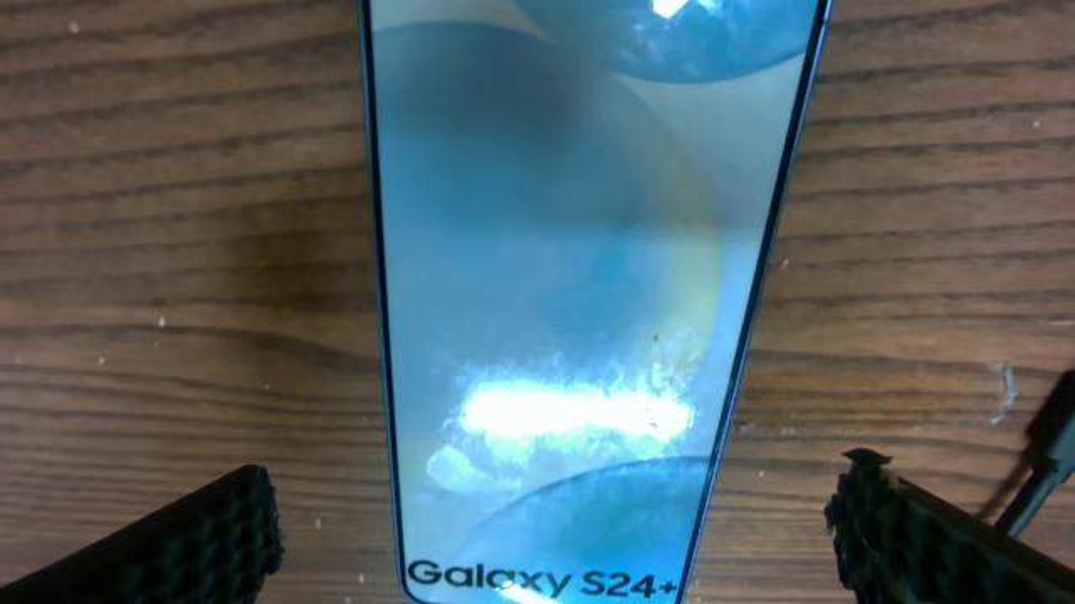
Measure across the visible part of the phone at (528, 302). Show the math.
Real span: about 7.5 cm
Edges: (380, 302), (756, 302)
Span in the image = 756 - 380 = 376 px
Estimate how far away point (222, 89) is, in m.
0.10
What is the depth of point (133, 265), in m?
0.12
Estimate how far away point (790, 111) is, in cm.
9.3
